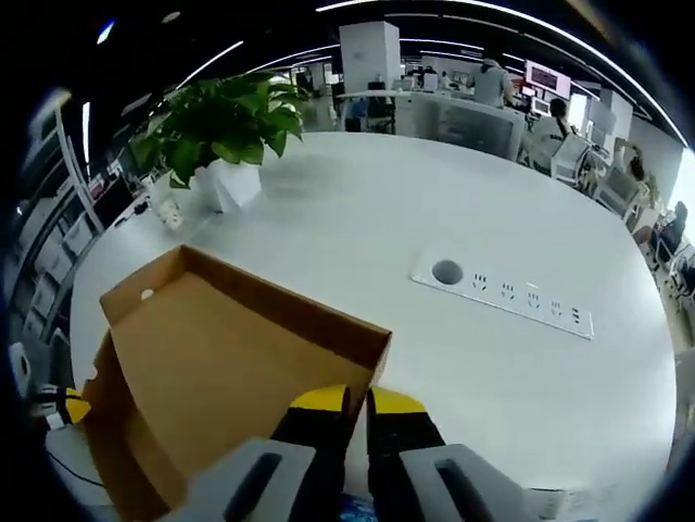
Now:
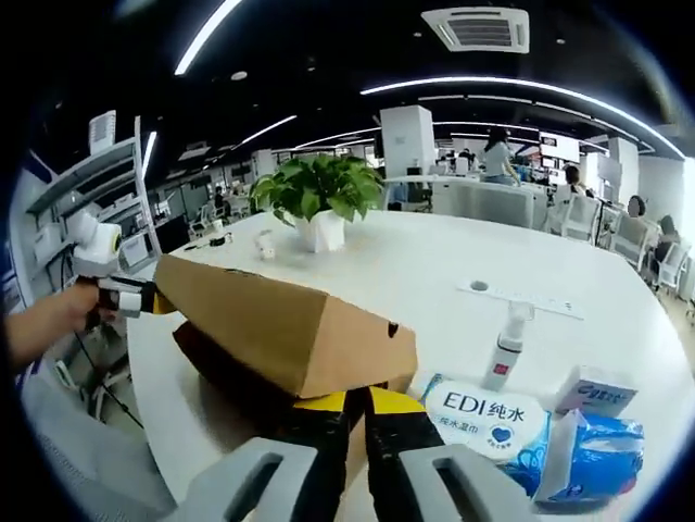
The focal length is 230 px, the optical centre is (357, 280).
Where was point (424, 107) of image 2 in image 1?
[390, 23]
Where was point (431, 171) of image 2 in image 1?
[395, 85]
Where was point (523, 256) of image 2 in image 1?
[514, 208]
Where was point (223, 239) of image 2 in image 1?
[145, 204]
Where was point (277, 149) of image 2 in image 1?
[224, 78]
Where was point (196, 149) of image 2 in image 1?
[136, 100]
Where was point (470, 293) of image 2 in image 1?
[432, 288]
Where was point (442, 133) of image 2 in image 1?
[410, 50]
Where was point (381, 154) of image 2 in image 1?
[340, 71]
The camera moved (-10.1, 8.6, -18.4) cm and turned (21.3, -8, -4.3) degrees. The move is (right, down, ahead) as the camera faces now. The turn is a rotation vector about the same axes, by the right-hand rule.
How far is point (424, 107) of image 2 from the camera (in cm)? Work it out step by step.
Same point in image 1: (390, 23)
Lens distortion: too large to triangulate
Depth by eye ≈ 436.6 cm
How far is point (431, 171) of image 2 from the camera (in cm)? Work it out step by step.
Same point in image 1: (395, 85)
Lens distortion: too large to triangulate
Depth by eye ≈ 455.7 cm
